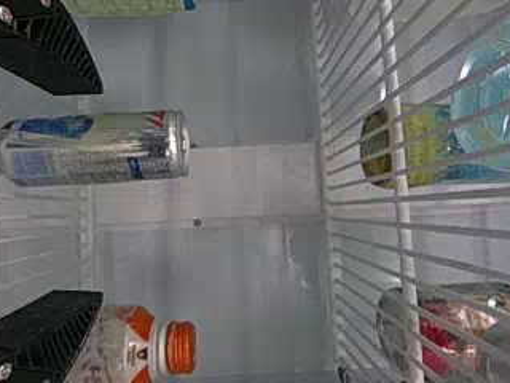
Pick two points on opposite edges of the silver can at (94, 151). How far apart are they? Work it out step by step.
Physical span ~ 4.9 cm
Endpoints: (92, 116), (96, 183)
Apparent span = sqrt((96 - 92)**2 + (183 - 116)**2) = 67 px
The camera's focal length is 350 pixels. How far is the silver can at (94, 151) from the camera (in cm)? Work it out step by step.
Depth = focal length * physical span / apparent span = 350 * 4.9 / 67 = 25.6 cm
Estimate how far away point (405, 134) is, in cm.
23.5
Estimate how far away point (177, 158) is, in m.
0.251
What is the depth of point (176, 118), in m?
0.252
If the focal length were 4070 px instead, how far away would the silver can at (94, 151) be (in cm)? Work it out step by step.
Depth = focal length * physical span / apparent span = 4070 * 4.9 / 67 = 297.7 cm
